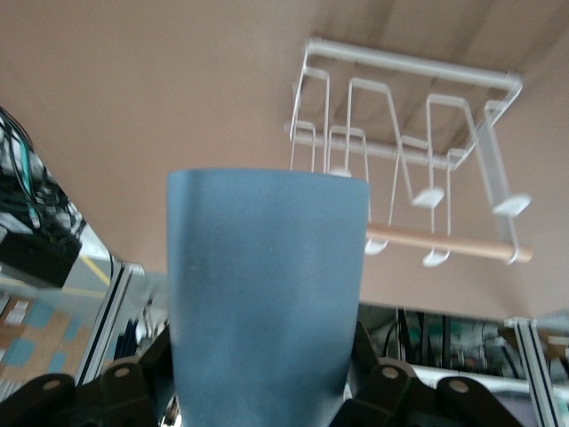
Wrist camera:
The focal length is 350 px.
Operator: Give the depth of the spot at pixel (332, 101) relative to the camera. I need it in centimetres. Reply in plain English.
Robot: The spot at pixel (332, 101) has a depth from the camera of 40.8 cm.
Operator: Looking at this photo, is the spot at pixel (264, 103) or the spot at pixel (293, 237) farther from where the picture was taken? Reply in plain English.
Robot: Between the spot at pixel (264, 103) and the spot at pixel (293, 237), the greater distance from the camera belongs to the spot at pixel (264, 103).
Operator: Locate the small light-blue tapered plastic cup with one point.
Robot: (266, 294)
